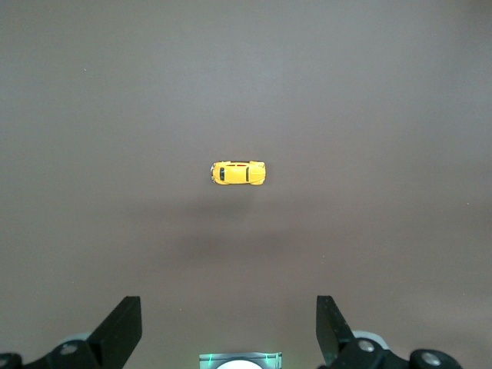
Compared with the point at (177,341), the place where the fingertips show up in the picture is higher.
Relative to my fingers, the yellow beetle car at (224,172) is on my left.
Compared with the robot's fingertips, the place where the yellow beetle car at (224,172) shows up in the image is higher.
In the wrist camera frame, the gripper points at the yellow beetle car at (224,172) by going up.
